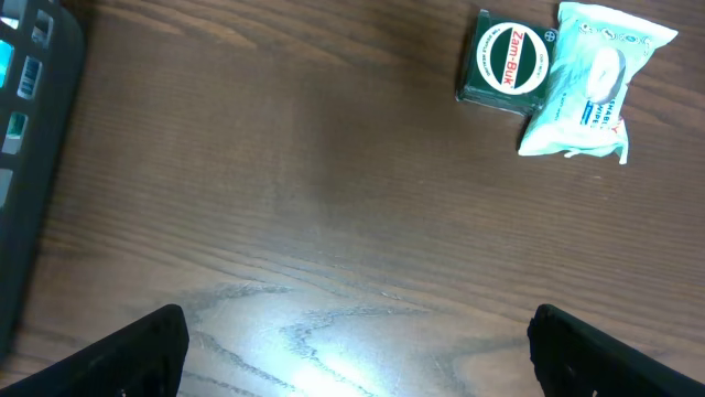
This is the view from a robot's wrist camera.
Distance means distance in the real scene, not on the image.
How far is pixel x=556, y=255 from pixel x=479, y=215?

That's roughly 0.070 metres.

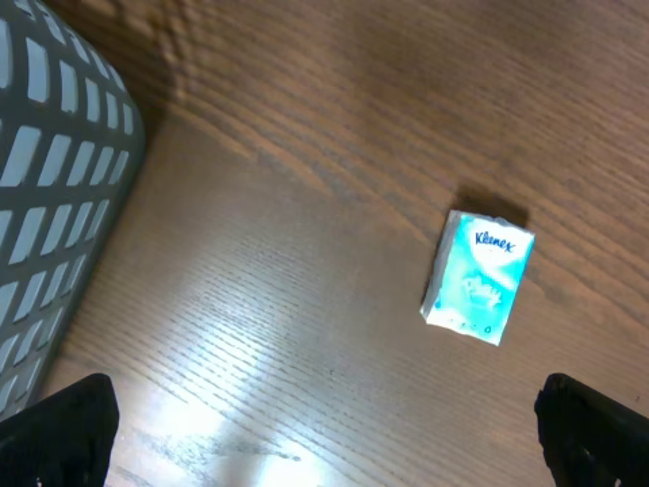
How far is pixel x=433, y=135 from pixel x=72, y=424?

That's roughly 0.268 metres.

